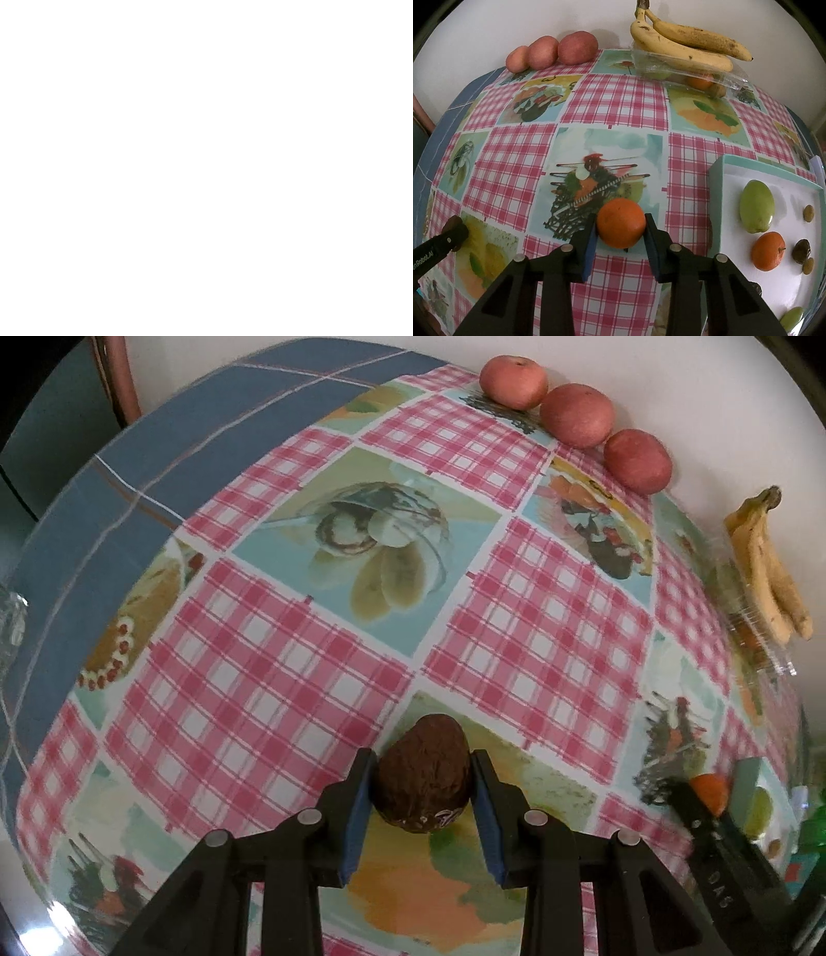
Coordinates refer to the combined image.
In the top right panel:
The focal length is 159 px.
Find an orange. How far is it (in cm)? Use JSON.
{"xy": [620, 226], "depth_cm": 9.2}
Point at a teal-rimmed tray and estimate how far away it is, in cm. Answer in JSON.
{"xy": [720, 165], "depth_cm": 11.0}
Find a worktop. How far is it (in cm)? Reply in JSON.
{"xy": [614, 103], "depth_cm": 17.5}
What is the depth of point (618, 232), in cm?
9.2
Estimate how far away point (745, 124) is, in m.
0.165
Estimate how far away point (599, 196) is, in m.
0.135
